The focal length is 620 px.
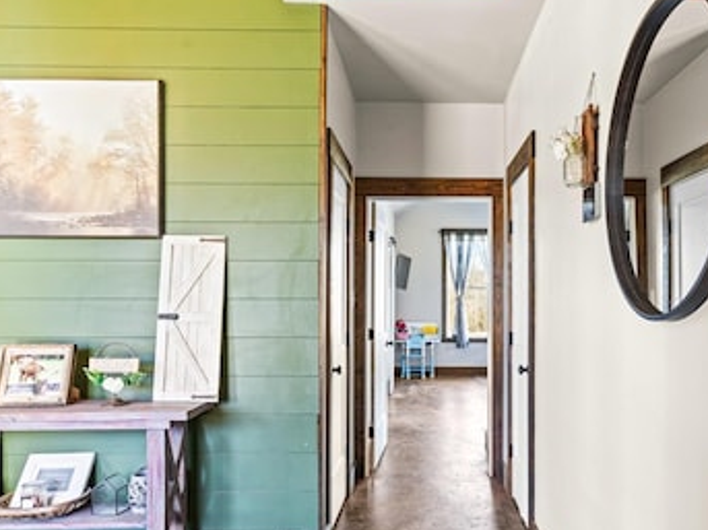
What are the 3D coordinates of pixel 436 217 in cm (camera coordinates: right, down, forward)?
(146, -81, 1057)

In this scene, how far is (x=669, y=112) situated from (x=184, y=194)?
93.9 inches

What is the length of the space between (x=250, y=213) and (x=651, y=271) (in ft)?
6.93

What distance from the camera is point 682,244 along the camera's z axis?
1347mm

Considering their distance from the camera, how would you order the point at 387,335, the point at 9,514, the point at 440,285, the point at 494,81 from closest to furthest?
the point at 9,514 < the point at 494,81 < the point at 387,335 < the point at 440,285

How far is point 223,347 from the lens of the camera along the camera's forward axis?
3143 millimetres

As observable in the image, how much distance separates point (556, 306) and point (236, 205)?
5.38 ft

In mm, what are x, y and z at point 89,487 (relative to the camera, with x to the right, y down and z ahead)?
(-1253, 1082, 3139)

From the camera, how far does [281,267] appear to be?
3160 millimetres

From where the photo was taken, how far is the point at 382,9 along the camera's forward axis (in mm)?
3151

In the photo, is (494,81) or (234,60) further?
(494,81)

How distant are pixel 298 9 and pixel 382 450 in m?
3.50

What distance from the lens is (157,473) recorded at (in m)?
2.84

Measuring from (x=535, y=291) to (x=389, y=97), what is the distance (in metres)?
2.07

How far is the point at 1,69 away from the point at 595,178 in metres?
2.90

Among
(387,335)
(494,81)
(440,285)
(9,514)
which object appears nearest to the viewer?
(9,514)

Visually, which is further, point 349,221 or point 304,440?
point 349,221

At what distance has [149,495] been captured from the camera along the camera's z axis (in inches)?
112

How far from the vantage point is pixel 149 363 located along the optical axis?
3162mm

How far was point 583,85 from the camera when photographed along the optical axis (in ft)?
7.42

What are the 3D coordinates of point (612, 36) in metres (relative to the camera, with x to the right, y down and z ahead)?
(0.83, -0.74, 1.92)

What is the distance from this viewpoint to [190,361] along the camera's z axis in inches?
122
